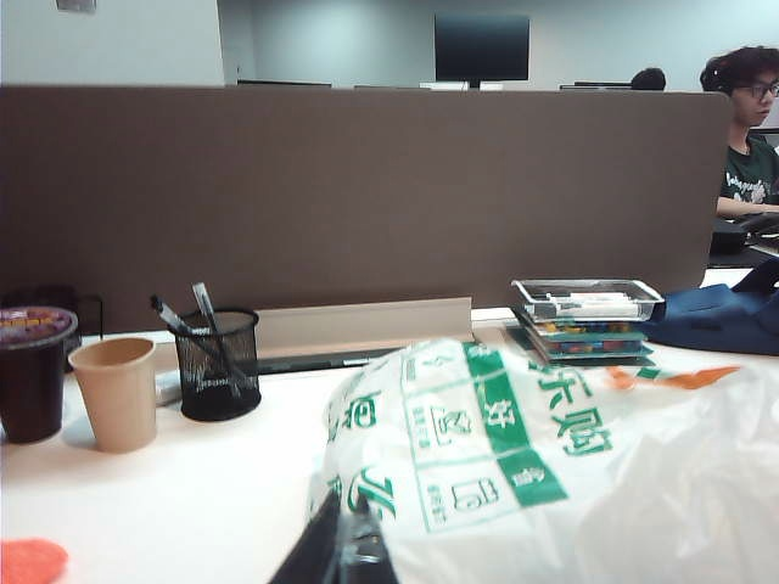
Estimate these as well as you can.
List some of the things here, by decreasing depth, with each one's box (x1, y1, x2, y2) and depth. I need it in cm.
1. black computer monitor: [435, 12, 529, 88]; 357.4 cm
2. dark blue bag: [640, 258, 779, 355]; 73.6 cm
3. clear plastic box: [511, 280, 663, 322]; 71.9 cm
4. black mesh pen holder: [170, 308, 262, 421]; 57.7 cm
5. dark drink cup: [0, 307, 78, 443]; 50.0 cm
6. brown paper cup: [68, 338, 156, 453]; 49.0 cm
7. white plastic bag: [312, 339, 779, 584]; 26.7 cm

